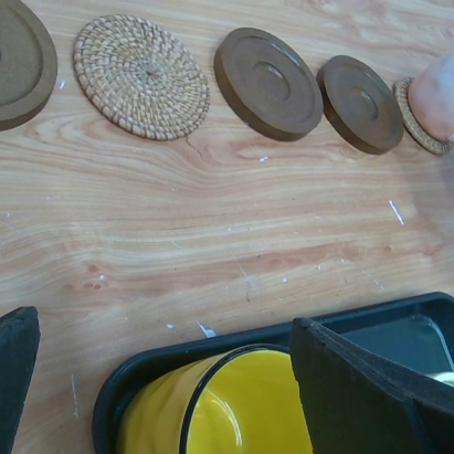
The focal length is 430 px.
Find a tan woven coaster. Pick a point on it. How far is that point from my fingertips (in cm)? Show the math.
Where the fingertips would meet: pixel (162, 322), depth ≈ 14.9 cm
Tan woven coaster: pixel (137, 72), depth ≈ 31.2 cm
Forward = object depth - fingertip depth = 31.2 - 14.9 = 16.3 cm
Right of the fingertips ≈ -1.9 cm
Down from the fingertips ≈ -16.1 cm
Total distance = sqrt(forward^2 + right^2 + down^2) = sqrt(16.3^2 + (-1.9)^2 + (-16.1)^2) = 23.0 cm
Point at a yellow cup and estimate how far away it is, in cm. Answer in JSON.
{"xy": [215, 452], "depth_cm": 24.2}
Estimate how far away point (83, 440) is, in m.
0.222
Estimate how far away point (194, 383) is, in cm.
16.9
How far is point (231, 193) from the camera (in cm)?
32.2
